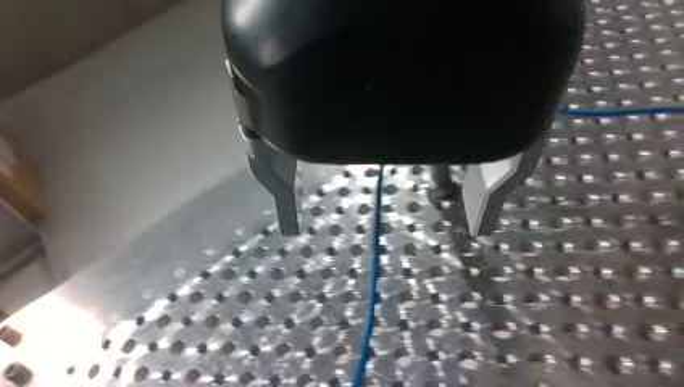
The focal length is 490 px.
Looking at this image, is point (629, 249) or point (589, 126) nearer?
point (629, 249)

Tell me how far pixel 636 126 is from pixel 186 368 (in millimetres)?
266

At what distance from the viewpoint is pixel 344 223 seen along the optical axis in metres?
0.273

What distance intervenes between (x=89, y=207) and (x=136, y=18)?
1095mm

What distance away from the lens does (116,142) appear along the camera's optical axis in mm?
1633

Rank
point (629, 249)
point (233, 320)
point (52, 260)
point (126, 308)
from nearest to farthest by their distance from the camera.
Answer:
point (629, 249)
point (233, 320)
point (126, 308)
point (52, 260)

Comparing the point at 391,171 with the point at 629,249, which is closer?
the point at 629,249

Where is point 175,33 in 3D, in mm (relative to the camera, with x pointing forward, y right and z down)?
(2054, -720, -734)

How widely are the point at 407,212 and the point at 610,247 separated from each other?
99mm

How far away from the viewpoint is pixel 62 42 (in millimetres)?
2022

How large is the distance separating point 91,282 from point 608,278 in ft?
0.907

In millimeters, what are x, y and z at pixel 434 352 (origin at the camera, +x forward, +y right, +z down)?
(215, 38, 63)

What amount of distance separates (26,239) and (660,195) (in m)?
1.532

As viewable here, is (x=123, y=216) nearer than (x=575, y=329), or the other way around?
(x=575, y=329)

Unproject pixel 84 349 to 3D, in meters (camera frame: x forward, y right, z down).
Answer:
(0.260, -0.139, 0.074)

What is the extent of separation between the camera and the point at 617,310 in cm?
20.7

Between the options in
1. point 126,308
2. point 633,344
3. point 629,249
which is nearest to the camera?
point 633,344

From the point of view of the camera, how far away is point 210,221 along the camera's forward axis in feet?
0.981

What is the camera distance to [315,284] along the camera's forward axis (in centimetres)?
25.2

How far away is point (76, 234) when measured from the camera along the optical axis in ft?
4.520

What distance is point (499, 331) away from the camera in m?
0.214

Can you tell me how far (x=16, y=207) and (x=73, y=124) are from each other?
543mm

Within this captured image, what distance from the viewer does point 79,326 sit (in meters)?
0.271
